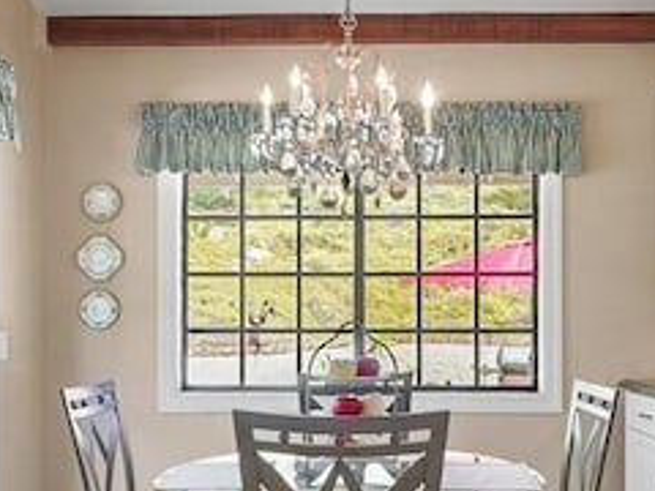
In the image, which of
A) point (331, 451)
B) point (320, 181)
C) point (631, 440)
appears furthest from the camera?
point (631, 440)

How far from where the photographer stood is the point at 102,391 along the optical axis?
2758 millimetres

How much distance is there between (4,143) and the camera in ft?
12.7

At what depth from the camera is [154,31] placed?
426cm

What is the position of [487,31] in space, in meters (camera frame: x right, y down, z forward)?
(0.80, -1.04, 4.17)

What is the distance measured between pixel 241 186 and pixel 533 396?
6.00ft

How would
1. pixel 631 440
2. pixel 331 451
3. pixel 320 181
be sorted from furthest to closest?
pixel 631 440 > pixel 320 181 > pixel 331 451

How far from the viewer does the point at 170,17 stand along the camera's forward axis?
426 cm

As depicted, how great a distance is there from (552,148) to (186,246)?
191cm

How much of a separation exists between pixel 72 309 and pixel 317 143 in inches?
87.3

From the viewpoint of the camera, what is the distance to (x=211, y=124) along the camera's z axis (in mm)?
4194

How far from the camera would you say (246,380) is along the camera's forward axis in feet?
13.8

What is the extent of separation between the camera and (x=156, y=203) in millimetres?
4252

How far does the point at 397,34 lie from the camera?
419 cm

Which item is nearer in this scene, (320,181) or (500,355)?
(320,181)

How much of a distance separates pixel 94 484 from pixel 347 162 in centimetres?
124

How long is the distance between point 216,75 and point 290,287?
114cm

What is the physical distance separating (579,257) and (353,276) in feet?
3.76

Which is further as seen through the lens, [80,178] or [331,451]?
[80,178]

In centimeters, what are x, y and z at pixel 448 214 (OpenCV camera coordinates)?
(63, -15, 422)

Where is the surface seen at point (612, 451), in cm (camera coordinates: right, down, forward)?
(144, 104, 400)

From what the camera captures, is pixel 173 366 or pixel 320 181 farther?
pixel 173 366

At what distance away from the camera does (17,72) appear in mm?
4029
